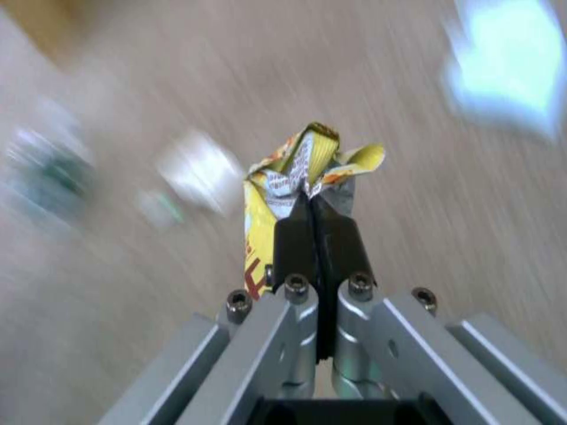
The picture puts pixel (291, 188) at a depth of 0.143 metres.
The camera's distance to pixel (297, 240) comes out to 0.115 metres.
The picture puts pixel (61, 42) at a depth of 0.293 metres.
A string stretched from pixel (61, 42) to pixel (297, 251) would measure 0.329 metres.
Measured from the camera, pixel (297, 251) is 0.110 metres away.
